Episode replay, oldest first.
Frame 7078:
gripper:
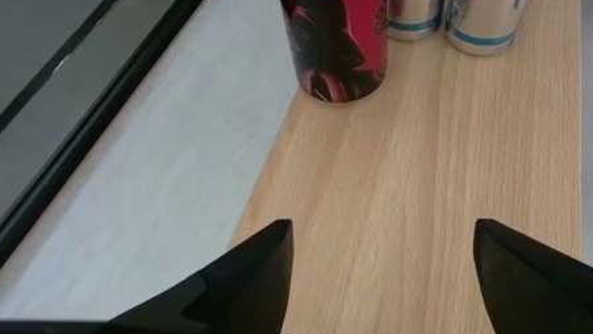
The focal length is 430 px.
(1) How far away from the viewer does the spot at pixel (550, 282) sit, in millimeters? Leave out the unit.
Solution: 68
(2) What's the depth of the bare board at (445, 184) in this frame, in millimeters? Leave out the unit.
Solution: 251
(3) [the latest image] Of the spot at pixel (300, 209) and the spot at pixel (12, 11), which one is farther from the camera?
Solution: spot at pixel (12, 11)
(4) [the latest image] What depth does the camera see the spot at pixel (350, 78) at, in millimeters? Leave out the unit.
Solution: 270
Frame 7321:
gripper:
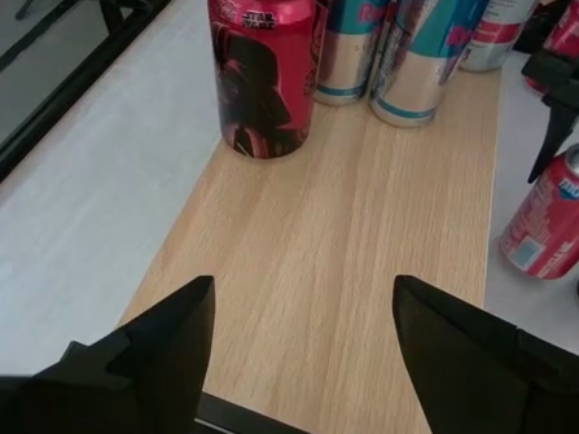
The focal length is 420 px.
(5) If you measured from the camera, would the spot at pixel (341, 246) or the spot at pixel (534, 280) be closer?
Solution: spot at pixel (341, 246)
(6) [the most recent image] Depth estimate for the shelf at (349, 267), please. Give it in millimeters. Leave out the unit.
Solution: 256
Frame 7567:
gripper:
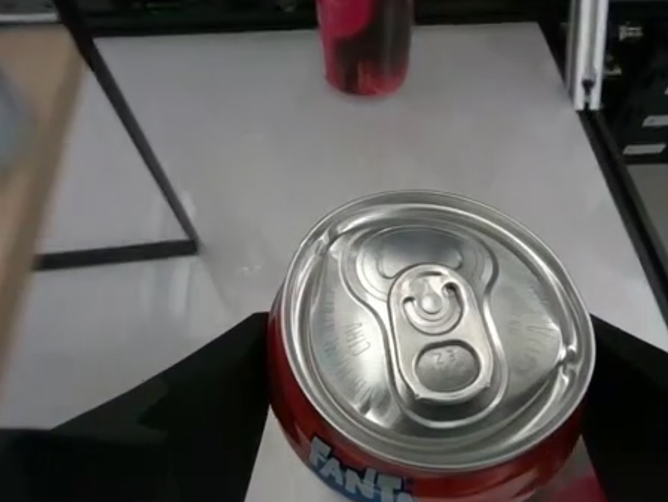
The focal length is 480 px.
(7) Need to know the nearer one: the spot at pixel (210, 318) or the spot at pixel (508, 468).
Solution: spot at pixel (508, 468)
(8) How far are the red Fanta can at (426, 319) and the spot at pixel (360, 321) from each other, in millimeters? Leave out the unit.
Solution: 11
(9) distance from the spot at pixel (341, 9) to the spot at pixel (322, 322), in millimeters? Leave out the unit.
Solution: 269
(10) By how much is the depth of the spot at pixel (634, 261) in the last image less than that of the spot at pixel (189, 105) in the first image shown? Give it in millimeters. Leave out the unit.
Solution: 239
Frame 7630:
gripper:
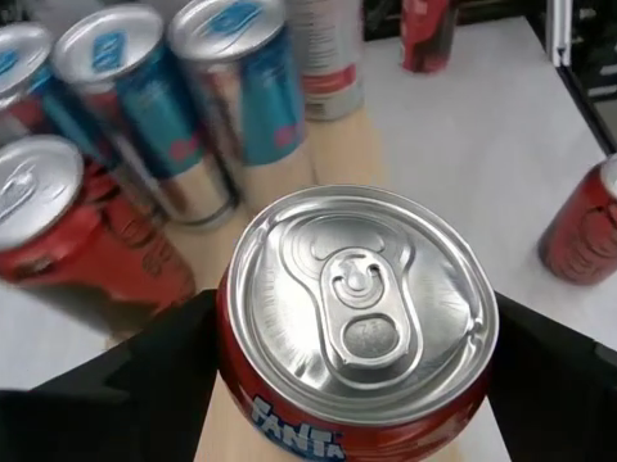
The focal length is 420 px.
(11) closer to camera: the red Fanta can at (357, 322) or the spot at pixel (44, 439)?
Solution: spot at pixel (44, 439)
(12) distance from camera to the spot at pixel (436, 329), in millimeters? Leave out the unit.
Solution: 84
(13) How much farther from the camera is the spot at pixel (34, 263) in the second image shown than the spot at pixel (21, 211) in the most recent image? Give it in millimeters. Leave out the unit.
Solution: 241
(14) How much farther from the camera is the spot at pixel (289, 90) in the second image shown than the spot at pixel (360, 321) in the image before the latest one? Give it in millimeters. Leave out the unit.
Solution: 159
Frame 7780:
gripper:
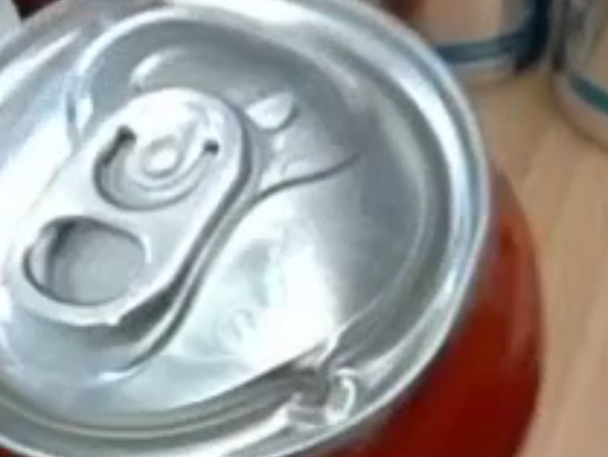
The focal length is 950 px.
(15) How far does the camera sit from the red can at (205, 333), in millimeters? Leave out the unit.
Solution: 73
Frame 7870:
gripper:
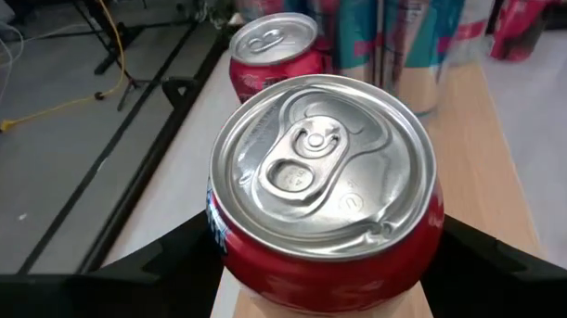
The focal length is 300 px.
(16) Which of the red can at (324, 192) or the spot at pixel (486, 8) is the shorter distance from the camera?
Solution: red can at (324, 192)
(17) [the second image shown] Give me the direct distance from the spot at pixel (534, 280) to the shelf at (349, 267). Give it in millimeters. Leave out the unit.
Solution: 271
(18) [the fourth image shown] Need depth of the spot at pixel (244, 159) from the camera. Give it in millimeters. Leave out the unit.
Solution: 224
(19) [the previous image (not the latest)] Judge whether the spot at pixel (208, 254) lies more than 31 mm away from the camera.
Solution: yes
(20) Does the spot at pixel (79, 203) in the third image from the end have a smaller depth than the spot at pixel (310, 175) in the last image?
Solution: no
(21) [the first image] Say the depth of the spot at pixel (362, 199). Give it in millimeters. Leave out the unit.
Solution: 255
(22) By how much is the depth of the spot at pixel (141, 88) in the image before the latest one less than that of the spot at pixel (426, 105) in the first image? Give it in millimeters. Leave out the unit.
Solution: 199
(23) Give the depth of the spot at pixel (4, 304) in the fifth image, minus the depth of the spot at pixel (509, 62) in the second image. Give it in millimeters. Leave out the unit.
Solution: -536
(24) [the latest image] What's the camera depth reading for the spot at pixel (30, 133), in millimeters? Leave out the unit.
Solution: 2209
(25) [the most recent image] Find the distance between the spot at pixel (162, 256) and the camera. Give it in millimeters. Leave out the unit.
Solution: 66
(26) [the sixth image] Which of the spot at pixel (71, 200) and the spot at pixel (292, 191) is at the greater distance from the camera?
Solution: spot at pixel (71, 200)
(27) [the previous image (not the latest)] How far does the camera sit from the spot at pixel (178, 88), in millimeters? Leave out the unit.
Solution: 85
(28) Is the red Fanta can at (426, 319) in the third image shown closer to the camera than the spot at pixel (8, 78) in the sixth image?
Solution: yes
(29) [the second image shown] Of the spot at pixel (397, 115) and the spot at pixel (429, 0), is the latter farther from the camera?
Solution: no
